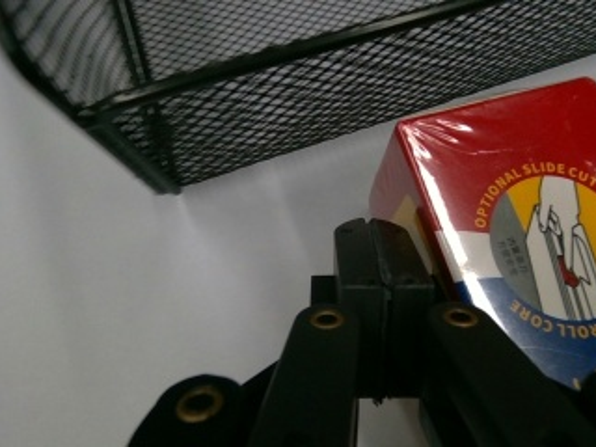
Which one is farther, camera-wise: pixel (13, 21) or pixel (243, 189)?
Pixel (243, 189).
Can you estimate how far pixel (13, 21) is from pixel (58, 295)? Roughly is fine.
4 in.
I want to know how far pixel (155, 241) is from the camera. Roughly is fine.
6 in.
What depth would a depth sensor at the camera report for pixel (302, 183)? Roughly is fine.
6 in.
what depth is pixel (36, 142) at
Roughly is fine.
6 in.
How far is pixel (38, 185) from where the picture was taken? Roughly is fine.
6 in.
